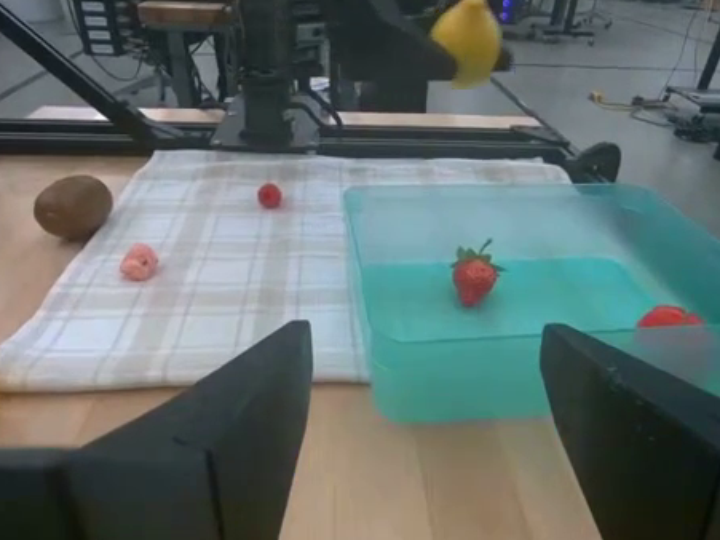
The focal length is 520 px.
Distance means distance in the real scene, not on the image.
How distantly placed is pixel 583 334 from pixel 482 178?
51.1cm

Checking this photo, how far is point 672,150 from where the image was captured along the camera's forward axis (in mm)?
3204

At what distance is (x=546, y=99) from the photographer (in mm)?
3966

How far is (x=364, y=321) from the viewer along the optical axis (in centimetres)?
31.3

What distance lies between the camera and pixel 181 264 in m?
0.426

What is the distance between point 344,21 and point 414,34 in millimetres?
48

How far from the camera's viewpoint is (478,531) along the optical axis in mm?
249

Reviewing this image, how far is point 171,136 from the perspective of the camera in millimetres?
618

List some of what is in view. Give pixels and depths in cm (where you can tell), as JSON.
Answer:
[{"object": "strawberry", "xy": [473, 275], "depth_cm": 38.0}, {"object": "tomato", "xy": [668, 320]}]

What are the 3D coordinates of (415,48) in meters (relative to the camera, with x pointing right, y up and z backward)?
(0.034, 0.135, -0.315)

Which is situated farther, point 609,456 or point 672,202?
point 672,202

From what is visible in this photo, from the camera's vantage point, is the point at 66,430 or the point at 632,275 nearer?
the point at 66,430

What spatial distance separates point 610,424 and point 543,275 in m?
0.373

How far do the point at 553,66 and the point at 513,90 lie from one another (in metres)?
0.694

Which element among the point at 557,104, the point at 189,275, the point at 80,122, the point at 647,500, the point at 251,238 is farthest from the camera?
the point at 557,104

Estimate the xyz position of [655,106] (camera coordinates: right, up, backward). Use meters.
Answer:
(2.140, 1.186, -3.678)

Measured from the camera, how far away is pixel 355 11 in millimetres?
321

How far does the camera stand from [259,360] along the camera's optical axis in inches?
3.45
